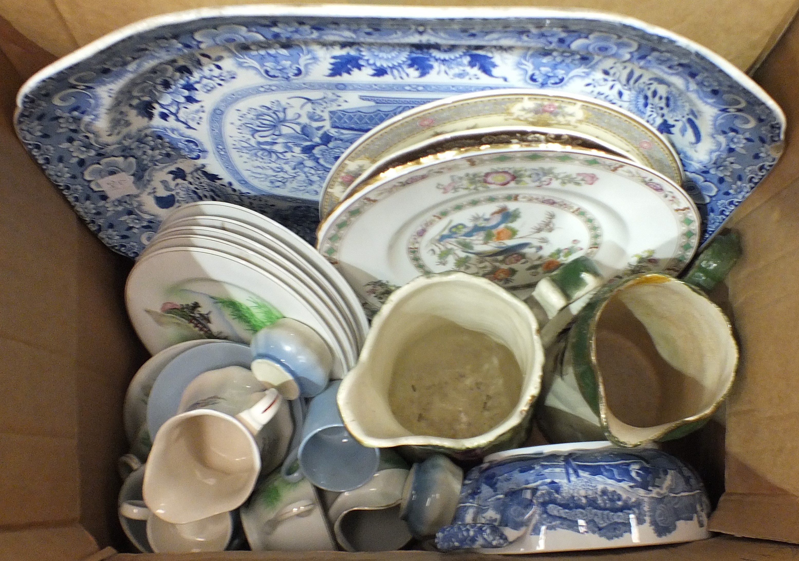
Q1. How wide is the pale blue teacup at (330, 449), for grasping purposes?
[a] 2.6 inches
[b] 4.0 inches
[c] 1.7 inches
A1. a

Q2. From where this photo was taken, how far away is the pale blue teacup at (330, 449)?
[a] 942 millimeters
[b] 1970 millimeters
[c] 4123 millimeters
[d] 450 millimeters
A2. d

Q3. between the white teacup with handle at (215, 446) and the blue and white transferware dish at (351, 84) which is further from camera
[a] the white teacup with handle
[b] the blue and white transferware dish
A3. a

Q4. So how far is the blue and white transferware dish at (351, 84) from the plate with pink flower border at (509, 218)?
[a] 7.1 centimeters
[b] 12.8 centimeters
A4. b

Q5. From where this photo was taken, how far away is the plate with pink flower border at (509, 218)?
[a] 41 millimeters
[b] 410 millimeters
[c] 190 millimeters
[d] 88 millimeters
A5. b

